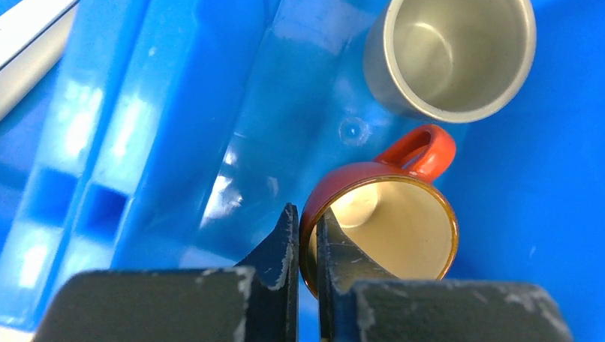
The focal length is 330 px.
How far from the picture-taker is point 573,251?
10.8 centimetres

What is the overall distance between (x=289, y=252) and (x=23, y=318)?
61mm

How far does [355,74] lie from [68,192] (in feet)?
0.49

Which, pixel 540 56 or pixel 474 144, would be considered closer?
pixel 540 56

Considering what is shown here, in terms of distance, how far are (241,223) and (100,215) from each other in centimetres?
11.3

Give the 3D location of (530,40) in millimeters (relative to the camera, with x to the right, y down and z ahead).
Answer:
(97, -56, 135)

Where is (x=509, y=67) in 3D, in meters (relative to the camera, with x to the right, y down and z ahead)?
(0.093, -0.047, 0.142)

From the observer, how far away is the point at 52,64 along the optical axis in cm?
16.5

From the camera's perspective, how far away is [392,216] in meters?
0.15

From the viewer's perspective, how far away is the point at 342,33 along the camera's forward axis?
180 millimetres

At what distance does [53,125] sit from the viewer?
0.07m

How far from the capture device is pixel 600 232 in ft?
0.34

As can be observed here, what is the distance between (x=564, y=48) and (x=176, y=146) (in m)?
0.17

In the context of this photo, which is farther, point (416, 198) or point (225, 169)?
point (225, 169)

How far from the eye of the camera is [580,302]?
10.0 centimetres

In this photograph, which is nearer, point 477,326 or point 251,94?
point 477,326

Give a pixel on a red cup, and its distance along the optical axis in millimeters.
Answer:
(392, 223), 150 millimeters

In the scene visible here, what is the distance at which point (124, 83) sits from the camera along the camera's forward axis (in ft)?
0.23
